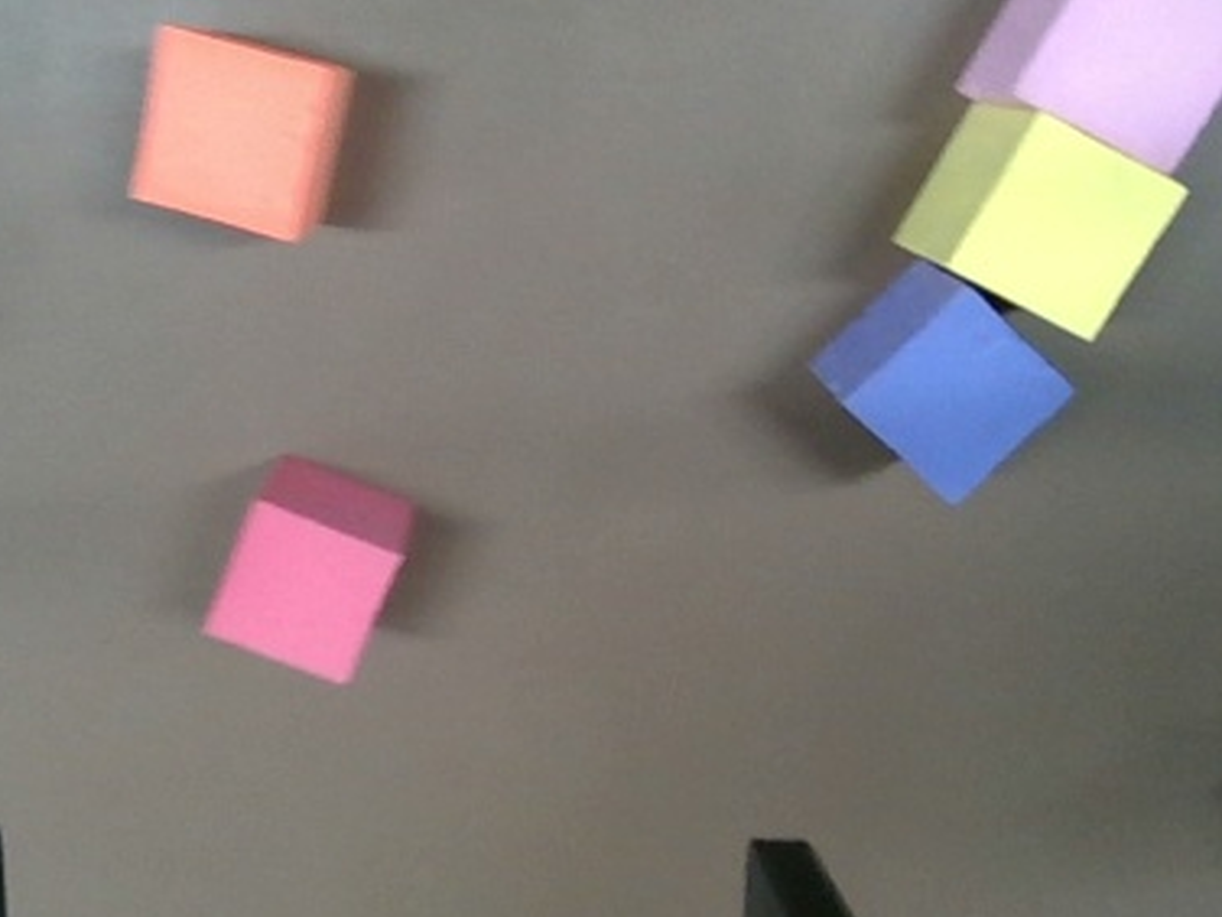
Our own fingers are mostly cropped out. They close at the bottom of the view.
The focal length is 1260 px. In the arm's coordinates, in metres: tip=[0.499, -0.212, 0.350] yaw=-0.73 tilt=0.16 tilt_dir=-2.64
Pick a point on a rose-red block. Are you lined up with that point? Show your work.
Rose-red block: pixel (310, 570)
Where the gripper would land: (477, 361)
Error right in the picture ≈ -0.063 m
Error up in the picture ≈ -0.069 m
Picture right, in the arm's axes = (cos(yaw), sin(yaw)) = (cos(-0.73), sin(-0.73)) = (0.745, -0.667)
Picture up, in the arm's axes = (-sin(yaw), cos(yaw)) = (0.667, 0.745)
Move = error right · picture right + error up · picture up = -0.063 · (0.745, -0.667) + (-0.069) · (0.667, 0.745) = (-0.093, -0.009) m
Target = tip + move = (0.499, -0.212) + (-0.093, -0.009) = (0.406, -0.221) m
Length of the move = √((-0.093)² + (-0.009)²) = 0.093 m
Lined up (within 0.02 m)? 0.093 ≥ 0.02, so no
